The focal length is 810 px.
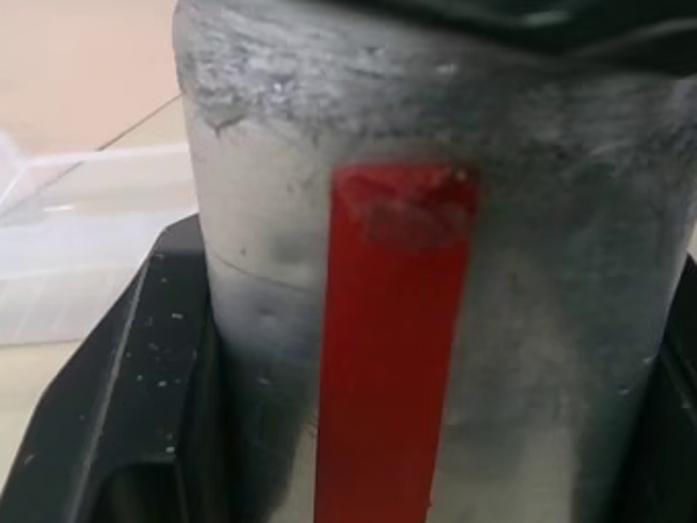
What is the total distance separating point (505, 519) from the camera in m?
0.071

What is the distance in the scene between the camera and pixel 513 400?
63 mm

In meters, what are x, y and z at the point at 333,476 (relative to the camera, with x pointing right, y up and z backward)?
(-0.001, -0.017, -0.067)

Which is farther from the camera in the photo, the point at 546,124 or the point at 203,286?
the point at 203,286

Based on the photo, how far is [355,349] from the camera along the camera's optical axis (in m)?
0.060

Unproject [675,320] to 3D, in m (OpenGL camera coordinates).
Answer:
(0.029, -0.005, -0.073)

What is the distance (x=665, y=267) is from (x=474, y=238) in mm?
18

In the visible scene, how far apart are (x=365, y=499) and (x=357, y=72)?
0.035 meters

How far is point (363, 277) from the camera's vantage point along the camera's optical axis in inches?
2.26

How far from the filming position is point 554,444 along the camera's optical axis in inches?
2.65

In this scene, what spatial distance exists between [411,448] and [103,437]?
24 millimetres

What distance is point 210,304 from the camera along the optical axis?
73 millimetres

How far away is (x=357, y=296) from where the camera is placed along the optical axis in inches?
2.29

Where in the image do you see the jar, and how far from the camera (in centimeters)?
[527,238], 5.7 centimeters

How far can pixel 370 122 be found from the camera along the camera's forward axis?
54mm

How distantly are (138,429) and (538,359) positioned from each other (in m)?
0.030

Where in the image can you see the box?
(54, 234)
